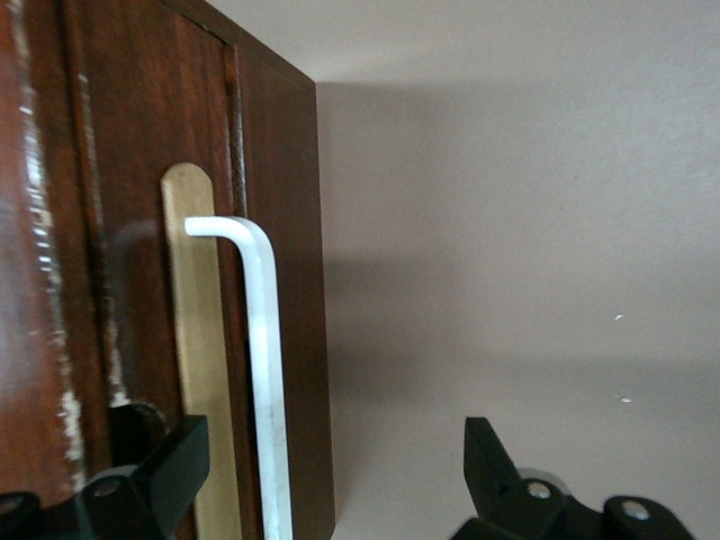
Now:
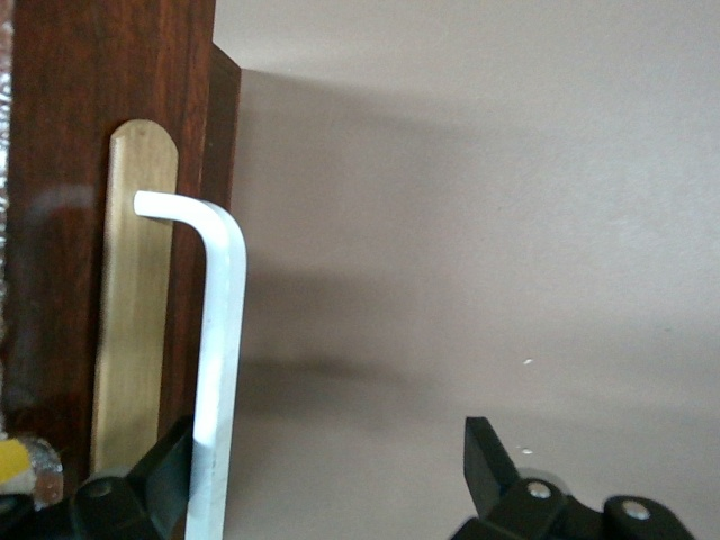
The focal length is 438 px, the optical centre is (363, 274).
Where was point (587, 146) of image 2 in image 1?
[659, 105]
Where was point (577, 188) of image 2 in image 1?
[652, 147]
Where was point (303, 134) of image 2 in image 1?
[380, 134]
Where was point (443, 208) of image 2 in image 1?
[521, 184]
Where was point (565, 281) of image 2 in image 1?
[648, 238]
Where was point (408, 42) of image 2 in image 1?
[470, 32]
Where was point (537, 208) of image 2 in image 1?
[613, 172]
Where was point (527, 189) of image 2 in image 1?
[601, 155]
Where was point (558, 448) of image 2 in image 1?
[657, 394]
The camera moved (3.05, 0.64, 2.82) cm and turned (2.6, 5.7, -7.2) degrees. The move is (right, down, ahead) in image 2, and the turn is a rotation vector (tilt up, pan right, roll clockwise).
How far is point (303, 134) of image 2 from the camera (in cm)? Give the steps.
Same point in image 1: (380, 134)
Lens distortion: small
Corrected for the turn = (380, 134) rotated by (-2.6, -5.7, 7.2) degrees = (353, 156)
Disparity in x = 353 - 303 = 50 px
Pixels from centre = 353 - 363 = -10 px
Depth = (focal length * move right - pixels from centre * move ahead) / disparity = (438 * 3.05 - (-10) * 2.82) / 50 = (1335.9 - (-28.2)) / 50 = 1364.1 / 50 = 27.3 cm
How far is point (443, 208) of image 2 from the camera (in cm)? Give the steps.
Same point in image 1: (521, 184)
Lens distortion: small
Corrected for the turn = (521, 184) rotated by (-2.6, -5.7, 7.2) degrees = (481, 224)
Disparity in x = 481 - 443 = 38 px
Pixels from centre = 481 - 363 = 118 px
Depth = (focal length * move right - pixels from centre * move ahead) / disparity = (438 * 3.05 - 118 * 2.82) / 38 = (1335.9 - 332.76) / 38 = 1003.14 / 38 = 26.4 cm
